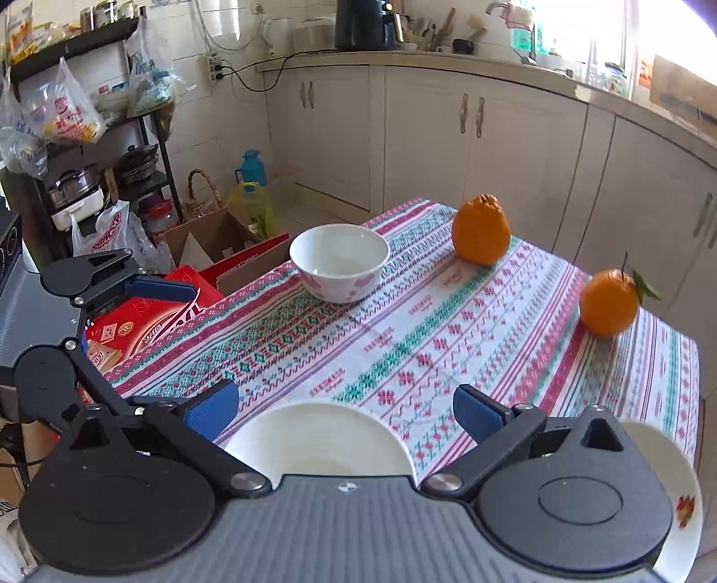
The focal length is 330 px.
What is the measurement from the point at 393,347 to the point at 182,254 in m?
0.93

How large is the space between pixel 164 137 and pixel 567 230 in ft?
4.91

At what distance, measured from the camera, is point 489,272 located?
1.350 ft

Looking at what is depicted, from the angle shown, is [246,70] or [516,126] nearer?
[516,126]

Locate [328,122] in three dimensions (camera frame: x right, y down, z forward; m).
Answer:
(-0.087, -0.854, 1.369)

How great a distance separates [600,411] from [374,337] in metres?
0.26

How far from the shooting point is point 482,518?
43 mm

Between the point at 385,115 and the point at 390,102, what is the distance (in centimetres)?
5.7

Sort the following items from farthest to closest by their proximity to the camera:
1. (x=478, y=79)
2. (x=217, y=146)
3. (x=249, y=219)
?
(x=217, y=146) > (x=249, y=219) > (x=478, y=79)

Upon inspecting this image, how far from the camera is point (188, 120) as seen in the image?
1338 mm

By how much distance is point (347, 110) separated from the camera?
125.0 cm

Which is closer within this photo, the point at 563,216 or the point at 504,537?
the point at 504,537

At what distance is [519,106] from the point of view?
0.77m

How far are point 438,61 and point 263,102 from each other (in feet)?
3.58

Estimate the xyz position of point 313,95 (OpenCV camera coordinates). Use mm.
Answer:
(-158, -988, 1328)

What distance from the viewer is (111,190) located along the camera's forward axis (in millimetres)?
1034

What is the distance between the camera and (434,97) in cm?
95.1

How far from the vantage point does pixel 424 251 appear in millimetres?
447

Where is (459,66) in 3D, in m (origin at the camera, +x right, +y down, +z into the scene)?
(0.348, -0.751, 0.798)

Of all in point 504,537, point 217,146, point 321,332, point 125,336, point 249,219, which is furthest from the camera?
point 217,146

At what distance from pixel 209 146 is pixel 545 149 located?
5.006 ft

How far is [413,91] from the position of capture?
39.04 inches

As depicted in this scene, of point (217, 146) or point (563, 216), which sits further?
point (217, 146)
